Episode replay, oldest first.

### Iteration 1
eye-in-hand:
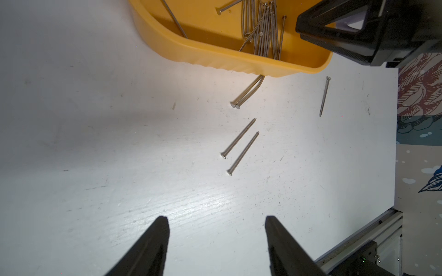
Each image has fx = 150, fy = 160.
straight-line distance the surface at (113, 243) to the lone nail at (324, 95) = 391 millimetres
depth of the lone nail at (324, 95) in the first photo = 306 millimetres

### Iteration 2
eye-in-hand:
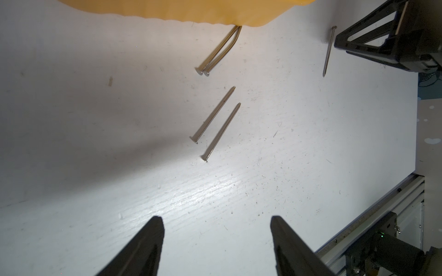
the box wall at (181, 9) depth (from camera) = 127 millimetres
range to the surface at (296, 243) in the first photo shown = 72 millimetres
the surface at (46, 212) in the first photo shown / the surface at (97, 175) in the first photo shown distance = 45 millimetres

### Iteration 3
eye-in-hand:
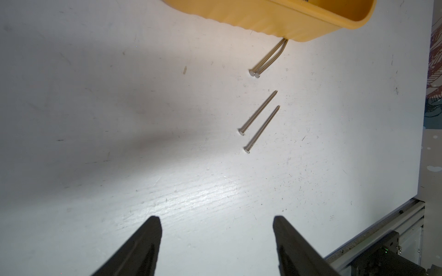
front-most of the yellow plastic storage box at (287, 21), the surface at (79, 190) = the surface at (79, 190)
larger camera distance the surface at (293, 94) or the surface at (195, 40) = the surface at (293, 94)

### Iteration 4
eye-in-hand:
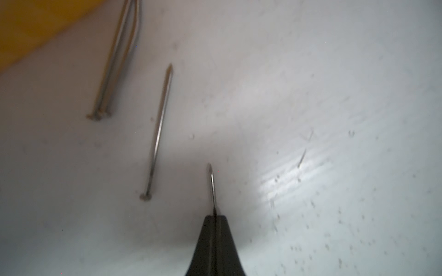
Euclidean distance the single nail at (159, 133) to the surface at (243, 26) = 74 millimetres

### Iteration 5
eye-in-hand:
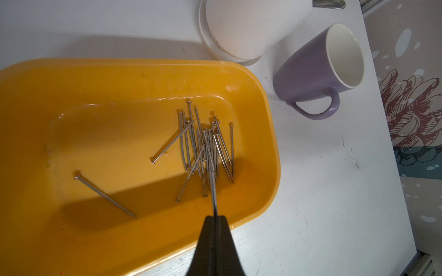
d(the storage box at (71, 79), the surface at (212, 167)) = 162 millimetres
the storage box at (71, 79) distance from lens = 127 millimetres
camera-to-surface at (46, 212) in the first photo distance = 134 millimetres
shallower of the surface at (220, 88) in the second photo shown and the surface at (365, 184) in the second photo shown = the surface at (220, 88) in the second photo shown

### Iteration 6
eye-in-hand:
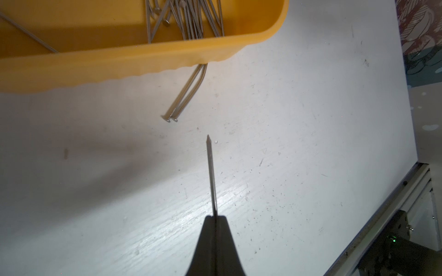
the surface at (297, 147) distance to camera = 226 millimetres
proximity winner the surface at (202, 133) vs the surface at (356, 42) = the surface at (202, 133)
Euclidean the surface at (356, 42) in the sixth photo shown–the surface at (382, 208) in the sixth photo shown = 332 millimetres
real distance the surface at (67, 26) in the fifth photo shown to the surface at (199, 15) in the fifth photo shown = 160 millimetres
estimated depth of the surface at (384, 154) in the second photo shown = 351 millimetres
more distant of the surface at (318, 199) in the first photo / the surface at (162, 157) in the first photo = the surface at (318, 199) in the first photo
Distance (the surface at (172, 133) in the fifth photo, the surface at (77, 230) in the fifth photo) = 132 millimetres
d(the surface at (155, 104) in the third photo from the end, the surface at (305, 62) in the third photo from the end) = 88 millimetres
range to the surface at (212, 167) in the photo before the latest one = 207 millimetres
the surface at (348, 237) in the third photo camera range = 308 millimetres
